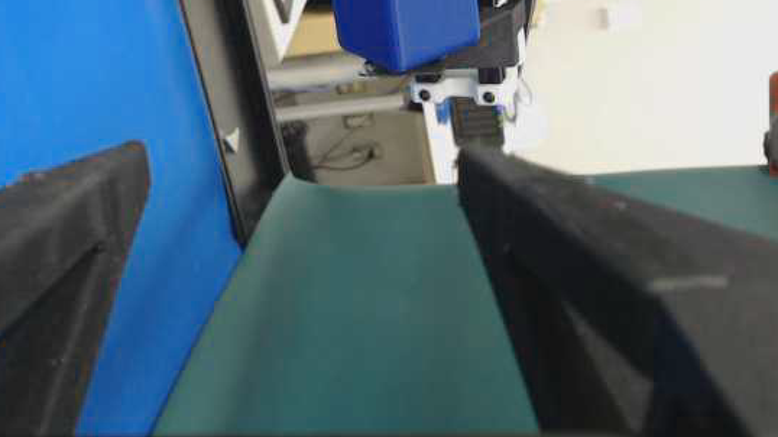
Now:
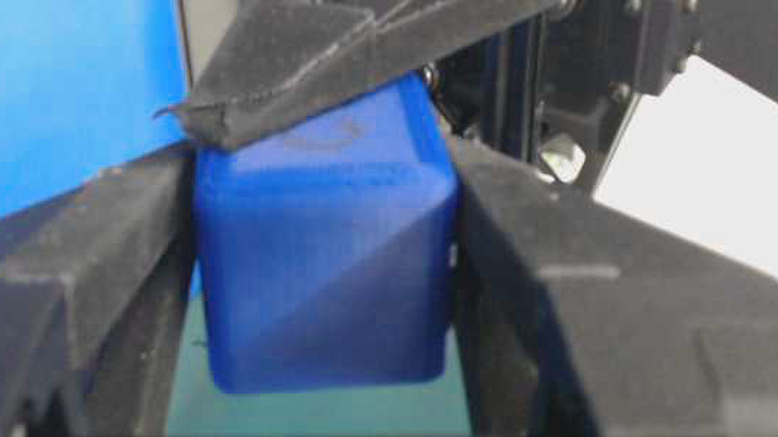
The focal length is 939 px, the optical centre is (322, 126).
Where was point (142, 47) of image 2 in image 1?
[166, 63]
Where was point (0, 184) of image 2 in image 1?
hidden
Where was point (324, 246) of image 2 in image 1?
out of view
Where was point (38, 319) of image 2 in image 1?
on the gripper
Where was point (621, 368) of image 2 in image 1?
on the gripper
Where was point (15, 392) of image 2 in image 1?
on the gripper
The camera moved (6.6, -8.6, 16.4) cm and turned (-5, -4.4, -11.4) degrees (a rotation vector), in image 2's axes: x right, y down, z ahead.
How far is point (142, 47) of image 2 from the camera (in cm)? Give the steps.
Match in image 1: (166, 63)
Lens distortion: small
Without the rotation = (166, 63) rotated by (5, 4.4, 11.4) degrees = (261, -41)
Disparity in x = 261 - 142 = 119 px
Pixels from centre = 261 - 322 = -61 px
Depth = (focal length * move right - pixels from centre * move ahead) / disparity = (939 * 6.6 - (-61) * 16.4) / 119 = (6197.4 - (-1000.4)) / 119 = 7197.8 / 119 = 60.5 cm
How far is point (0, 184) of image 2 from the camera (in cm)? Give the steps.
Match in image 1: hidden, so can't triangulate
Estimated depth: about 49.2 cm
